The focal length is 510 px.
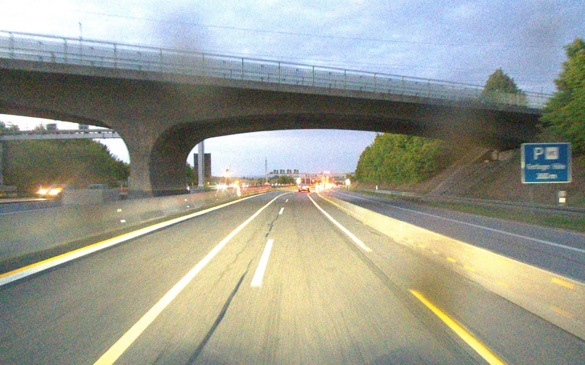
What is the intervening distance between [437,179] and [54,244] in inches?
2071

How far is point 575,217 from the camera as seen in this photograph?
20.0 m

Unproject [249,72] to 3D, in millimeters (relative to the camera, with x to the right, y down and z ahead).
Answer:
(-2665, -6463, 31493)

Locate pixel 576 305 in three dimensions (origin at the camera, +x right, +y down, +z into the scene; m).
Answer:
(2.97, 1.23, 5.33)

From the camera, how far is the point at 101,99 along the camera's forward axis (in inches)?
1165

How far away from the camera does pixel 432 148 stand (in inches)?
2474

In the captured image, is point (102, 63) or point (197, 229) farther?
point (102, 63)

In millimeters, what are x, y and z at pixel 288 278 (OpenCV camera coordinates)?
(-59, 1459, 8217)

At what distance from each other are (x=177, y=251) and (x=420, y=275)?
5.32m

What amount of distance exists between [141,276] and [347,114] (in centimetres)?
3031

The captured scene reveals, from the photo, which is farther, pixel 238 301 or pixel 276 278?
pixel 276 278

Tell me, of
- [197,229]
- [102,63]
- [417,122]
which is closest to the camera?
[197,229]

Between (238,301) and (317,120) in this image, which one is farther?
(317,120)

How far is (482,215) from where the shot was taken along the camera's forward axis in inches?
992

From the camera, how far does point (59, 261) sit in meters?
9.63

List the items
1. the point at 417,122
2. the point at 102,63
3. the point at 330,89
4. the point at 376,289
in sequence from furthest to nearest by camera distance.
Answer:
the point at 417,122 → the point at 330,89 → the point at 102,63 → the point at 376,289

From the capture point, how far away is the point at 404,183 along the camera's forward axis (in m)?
75.5

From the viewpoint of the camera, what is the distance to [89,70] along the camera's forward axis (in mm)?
27285

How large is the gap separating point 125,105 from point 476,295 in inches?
1055

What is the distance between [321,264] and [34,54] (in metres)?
22.3

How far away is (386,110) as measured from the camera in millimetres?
38754

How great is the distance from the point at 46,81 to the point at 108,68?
139 inches

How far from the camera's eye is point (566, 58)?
37.1 meters
